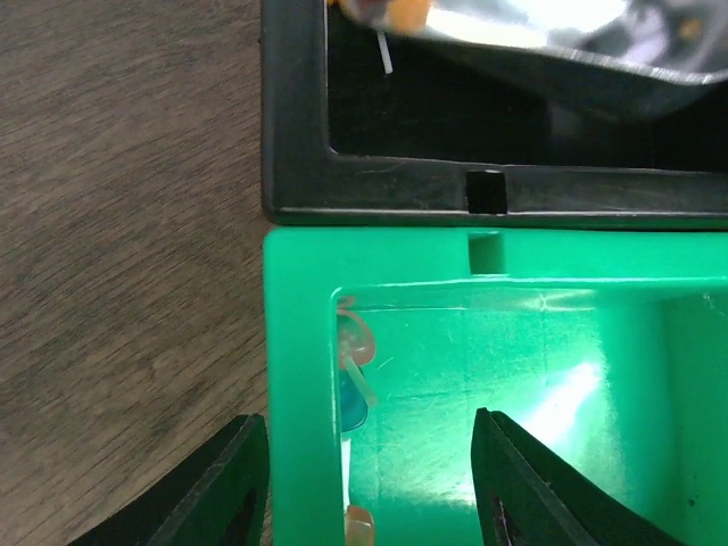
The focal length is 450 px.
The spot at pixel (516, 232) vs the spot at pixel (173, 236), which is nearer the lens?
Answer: Should be the spot at pixel (516, 232).
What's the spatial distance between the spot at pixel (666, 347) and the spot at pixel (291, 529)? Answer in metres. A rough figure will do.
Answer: Estimated: 0.15 m.
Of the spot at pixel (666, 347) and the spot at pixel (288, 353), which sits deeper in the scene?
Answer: The spot at pixel (666, 347), it's more distant.
